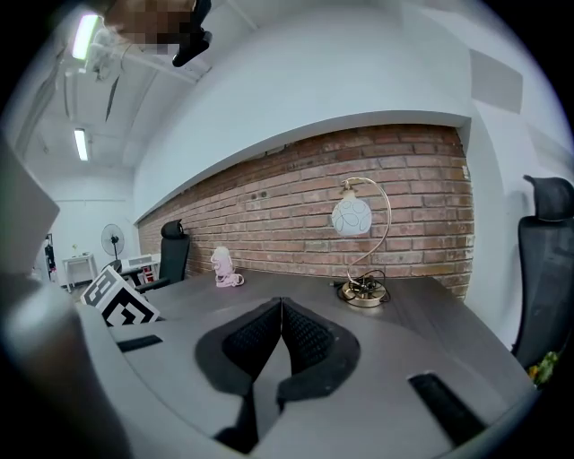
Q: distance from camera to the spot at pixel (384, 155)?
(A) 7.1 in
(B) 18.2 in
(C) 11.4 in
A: (B) 18.2 in
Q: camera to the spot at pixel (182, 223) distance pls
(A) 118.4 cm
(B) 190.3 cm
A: (A) 118.4 cm
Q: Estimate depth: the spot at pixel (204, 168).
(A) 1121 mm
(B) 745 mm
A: (B) 745 mm
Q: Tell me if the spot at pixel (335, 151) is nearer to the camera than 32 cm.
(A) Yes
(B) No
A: (B) No
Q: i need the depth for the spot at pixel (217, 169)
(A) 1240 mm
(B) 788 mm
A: (B) 788 mm
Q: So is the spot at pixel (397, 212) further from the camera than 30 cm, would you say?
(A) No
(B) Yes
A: (B) Yes
